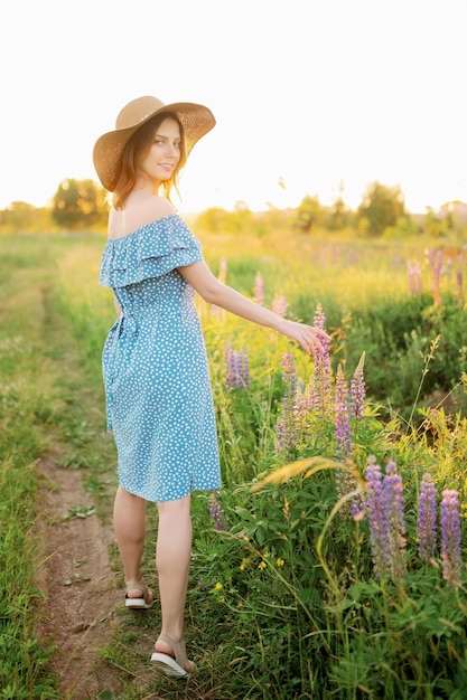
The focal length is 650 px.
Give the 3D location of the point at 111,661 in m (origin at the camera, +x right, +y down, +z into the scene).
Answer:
(-0.50, 1.27, 2.66)

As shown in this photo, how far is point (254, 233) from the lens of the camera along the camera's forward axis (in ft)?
60.4

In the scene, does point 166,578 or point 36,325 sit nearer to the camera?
point 166,578

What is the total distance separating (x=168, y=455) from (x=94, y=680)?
37.5 inches

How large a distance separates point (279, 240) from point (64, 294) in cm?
503

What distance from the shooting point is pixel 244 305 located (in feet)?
8.07

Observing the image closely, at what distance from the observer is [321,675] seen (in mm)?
2295

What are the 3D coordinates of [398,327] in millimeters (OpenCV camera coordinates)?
(1507, -210, 5965)

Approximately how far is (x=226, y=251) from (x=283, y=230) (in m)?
5.67

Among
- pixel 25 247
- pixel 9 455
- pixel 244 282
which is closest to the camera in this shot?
pixel 9 455

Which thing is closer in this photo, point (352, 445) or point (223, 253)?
point (352, 445)

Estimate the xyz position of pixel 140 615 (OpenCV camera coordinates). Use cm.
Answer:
(-43, 122, 298)

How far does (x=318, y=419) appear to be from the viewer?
2791 mm

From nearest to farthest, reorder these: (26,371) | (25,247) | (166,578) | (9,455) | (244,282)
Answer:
(166,578) → (9,455) → (26,371) → (244,282) → (25,247)

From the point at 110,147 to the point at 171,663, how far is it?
2046 mm

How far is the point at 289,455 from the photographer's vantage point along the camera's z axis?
272 centimetres

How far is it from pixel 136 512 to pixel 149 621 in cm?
52

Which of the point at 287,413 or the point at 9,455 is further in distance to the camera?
the point at 9,455

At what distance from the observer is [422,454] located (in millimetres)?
2830

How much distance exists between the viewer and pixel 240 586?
2.82 m

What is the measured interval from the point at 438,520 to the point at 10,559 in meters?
1.96

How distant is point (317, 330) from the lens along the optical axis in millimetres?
2422

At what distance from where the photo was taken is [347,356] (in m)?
5.59
